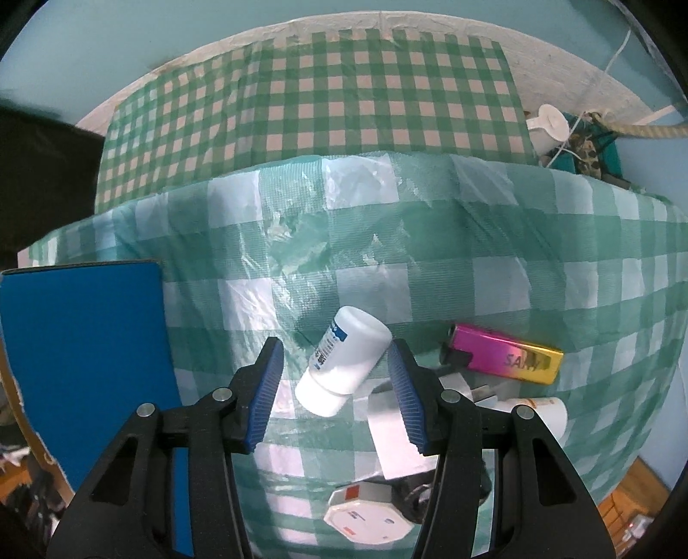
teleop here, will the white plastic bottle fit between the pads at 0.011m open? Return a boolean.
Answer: false
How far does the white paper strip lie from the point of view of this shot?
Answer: 0.107m
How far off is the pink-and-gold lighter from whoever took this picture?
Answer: 0.112m
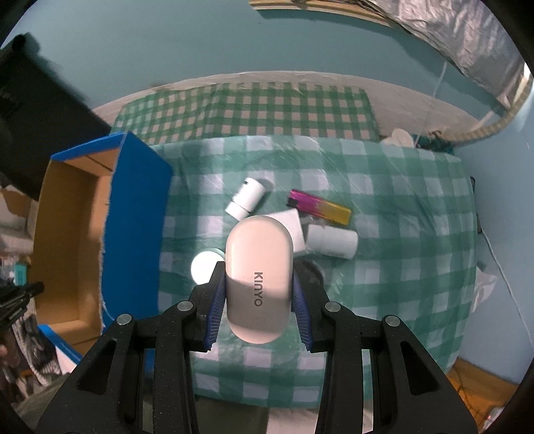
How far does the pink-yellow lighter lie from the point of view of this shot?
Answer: 0.242m
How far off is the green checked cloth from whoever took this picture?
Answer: 0.244m
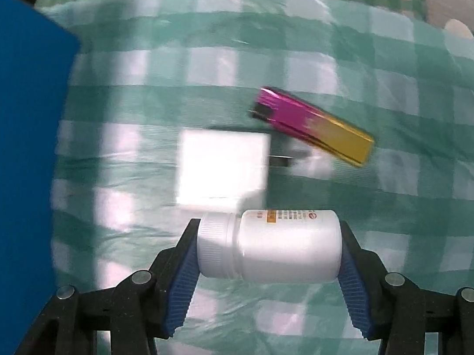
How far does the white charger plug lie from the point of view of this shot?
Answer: 0.151m
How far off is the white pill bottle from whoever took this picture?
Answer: 0.106m
